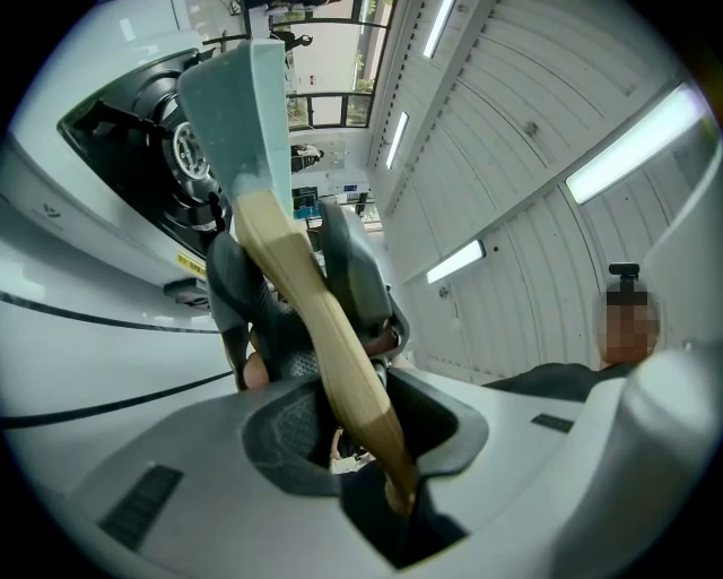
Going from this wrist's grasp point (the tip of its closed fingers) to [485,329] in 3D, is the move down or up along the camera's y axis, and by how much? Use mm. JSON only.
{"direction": "down", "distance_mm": 486}

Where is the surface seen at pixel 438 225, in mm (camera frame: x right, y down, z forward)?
(1240, -1004, 2499)

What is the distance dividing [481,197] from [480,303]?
1317 mm

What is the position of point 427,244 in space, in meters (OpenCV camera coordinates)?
(1.186, -0.780, 2.886)

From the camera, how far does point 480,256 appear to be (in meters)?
1.49

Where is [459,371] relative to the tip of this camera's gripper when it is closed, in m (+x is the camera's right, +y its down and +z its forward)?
(1.632, 1.335, 2.359)

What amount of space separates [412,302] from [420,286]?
0.56m

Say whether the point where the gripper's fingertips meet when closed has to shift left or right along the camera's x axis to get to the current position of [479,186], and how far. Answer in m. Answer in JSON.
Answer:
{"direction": "right", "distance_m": 1.388}

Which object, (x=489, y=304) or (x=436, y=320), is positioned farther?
(x=436, y=320)

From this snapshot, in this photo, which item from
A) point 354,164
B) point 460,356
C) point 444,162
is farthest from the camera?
point 354,164

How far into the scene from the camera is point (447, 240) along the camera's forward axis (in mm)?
2369

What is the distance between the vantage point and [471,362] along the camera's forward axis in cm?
220.9

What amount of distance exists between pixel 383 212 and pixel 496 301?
10.623 ft

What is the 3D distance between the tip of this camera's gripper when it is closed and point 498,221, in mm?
2000

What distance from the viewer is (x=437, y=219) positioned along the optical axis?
8.184 feet

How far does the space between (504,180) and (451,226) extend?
999 mm

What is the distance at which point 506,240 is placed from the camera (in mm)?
1446

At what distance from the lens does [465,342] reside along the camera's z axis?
230.3 centimetres

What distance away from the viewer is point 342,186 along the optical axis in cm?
421.4

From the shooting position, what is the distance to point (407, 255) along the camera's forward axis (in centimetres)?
361.7

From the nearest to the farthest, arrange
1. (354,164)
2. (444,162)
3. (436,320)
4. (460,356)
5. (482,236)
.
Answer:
1. (482,236)
2. (444,162)
3. (460,356)
4. (436,320)
5. (354,164)

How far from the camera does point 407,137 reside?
2379 mm

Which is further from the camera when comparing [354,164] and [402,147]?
[354,164]

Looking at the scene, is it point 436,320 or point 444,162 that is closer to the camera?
point 444,162

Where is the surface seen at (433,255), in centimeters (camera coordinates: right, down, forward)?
(124.0, -57.7, 278.1)

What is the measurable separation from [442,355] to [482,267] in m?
1.90

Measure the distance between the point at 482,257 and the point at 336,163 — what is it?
4.00 meters
